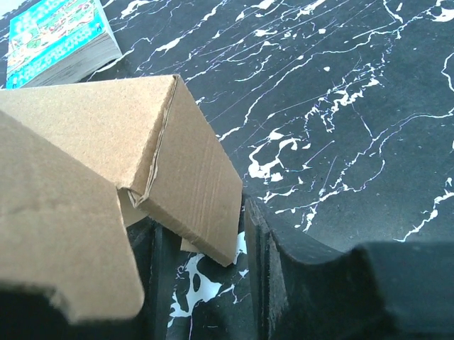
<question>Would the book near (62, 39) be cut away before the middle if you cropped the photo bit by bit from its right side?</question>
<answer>no</answer>
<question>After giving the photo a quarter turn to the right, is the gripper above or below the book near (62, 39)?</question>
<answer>below</answer>
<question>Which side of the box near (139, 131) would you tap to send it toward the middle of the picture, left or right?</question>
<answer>left</answer>
